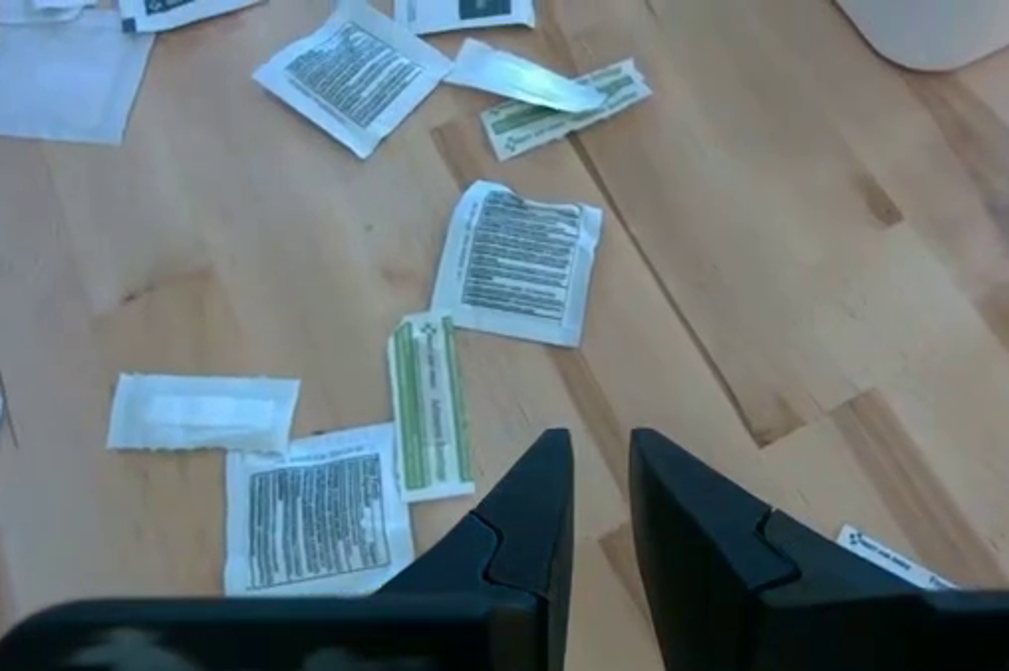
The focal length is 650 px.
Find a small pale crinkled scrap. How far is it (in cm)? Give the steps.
Location: (173, 413)
Edge pixels: (112, 411), (293, 416)
Span in pixels = sqrt((293 - 112)^2 + (416 - 411)^2) = 181 px
True span ≈ 6.0 cm
Distance from the camera = focal length * true span / span in pixels = 650 * 6.0 / 181 = 21.5 cm
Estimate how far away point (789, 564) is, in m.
0.062
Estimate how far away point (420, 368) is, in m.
0.210
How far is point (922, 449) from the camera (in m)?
0.198
